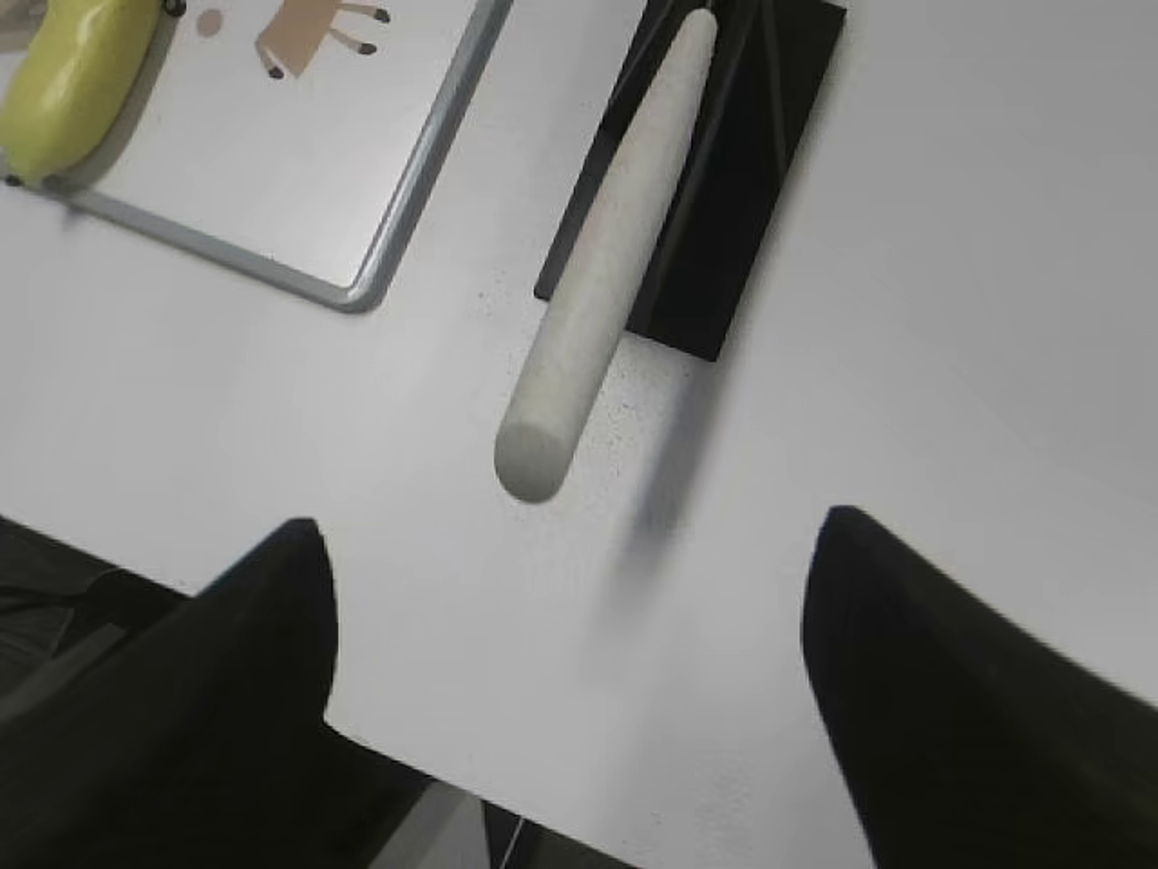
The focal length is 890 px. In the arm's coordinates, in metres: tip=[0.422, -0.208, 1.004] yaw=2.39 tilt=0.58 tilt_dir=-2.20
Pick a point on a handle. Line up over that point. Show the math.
Handle: at (565, 370)
Spot straight below the gripper: (608, 555)
Offset right in the image ≈ -0.006 m
Offset up in the image ≈ 0.044 m
Image right, in the arm's axes = (cos(yaw), sin(yaw)) = (cos(2.39), sin(2.39)) = (-0.731, 0.683)
Image up, in the arm's axes = (-sin(yaw), cos(yaw)) = (-0.683, -0.731)
Move = offset right × image right + offset up × image up = -0.006 × (-0.731, 0.683) + 0.044 × (-0.683, -0.731) = (-0.026, -0.036) m
Target = tip + move = (0.422, -0.208) + (-0.026, -0.036) = (0.396, -0.244) m
Distance to move = √((-0.026)² + (-0.036)²) = 0.044 m
Lined up to begin with (within 0.02 m)? 0.044 ≥ 0.02, so no
